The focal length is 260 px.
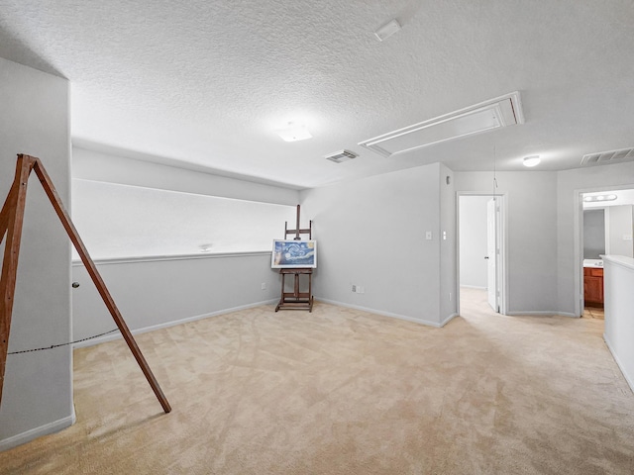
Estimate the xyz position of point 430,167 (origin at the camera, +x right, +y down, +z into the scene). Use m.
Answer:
(1.64, -1.01, 3.80)

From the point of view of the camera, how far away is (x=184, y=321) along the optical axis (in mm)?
3926

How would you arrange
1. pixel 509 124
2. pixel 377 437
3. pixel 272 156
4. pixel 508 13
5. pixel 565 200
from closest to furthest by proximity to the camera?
pixel 508 13 → pixel 377 437 → pixel 509 124 → pixel 272 156 → pixel 565 200

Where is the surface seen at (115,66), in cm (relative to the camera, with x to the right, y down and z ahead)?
(-128, -109, 167)

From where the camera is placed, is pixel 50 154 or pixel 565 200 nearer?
pixel 50 154

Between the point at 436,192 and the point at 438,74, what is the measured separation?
2.24m

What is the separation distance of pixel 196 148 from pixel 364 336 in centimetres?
312

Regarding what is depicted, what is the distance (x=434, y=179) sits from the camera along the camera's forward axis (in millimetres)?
3752

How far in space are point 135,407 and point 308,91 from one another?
8.76 feet

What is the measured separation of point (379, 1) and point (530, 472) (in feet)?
8.19

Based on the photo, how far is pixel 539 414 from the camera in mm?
1866

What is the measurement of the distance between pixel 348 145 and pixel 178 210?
2887mm

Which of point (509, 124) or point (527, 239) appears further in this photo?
point (527, 239)

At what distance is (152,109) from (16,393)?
2.16 m

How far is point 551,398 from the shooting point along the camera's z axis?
6.75 feet

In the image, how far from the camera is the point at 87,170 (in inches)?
127

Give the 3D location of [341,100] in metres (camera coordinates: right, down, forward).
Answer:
(0.19, -1.07, 2.06)

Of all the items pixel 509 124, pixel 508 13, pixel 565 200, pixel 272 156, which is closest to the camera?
pixel 508 13

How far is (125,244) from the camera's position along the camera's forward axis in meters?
3.69

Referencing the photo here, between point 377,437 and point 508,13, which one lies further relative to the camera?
point 377,437

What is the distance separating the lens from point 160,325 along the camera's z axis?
3699 mm

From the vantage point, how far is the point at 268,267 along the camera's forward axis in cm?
514

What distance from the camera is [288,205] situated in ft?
18.5
